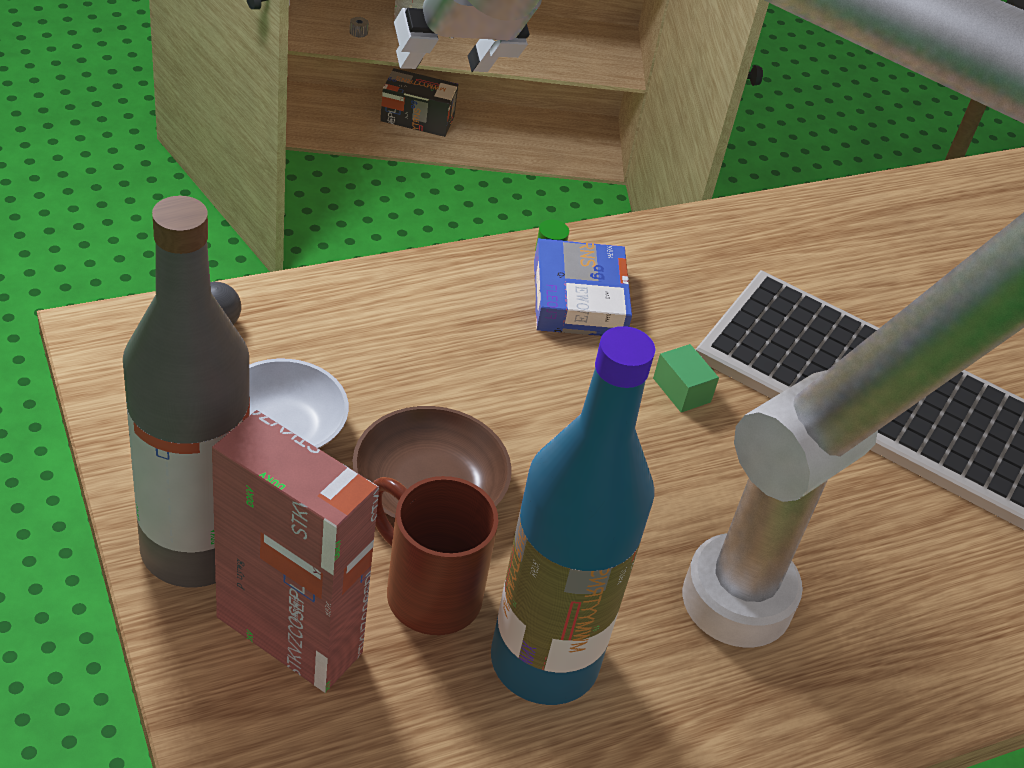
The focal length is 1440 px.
I need to know which is nearer the camera, the box seen at 292,548 or the point at 29,577. The box seen at 292,548 sits closer.
How much farther from the viewer is the keyboard seen at 924,440 than the bottle seen at 181,399, in mm? My estimate is 306 millimeters.
Of the point at 546,673 and the block seen at 685,378, which is a longer way from the camera? The block seen at 685,378 is farther.
How much distance separates the camera from the point at 445,467, in mm? Depth: 1086 millimeters.
Looking at this photo, what's the depth of the point at 692,366, in mm? Looks like 1160 millimeters.
Please determine whether the point at 151,444 is closer to the camera than the point at 943,415. yes
Could you estimate how far the point at 858,472 is from the camera, in mm? Looks like 1144 millimeters.
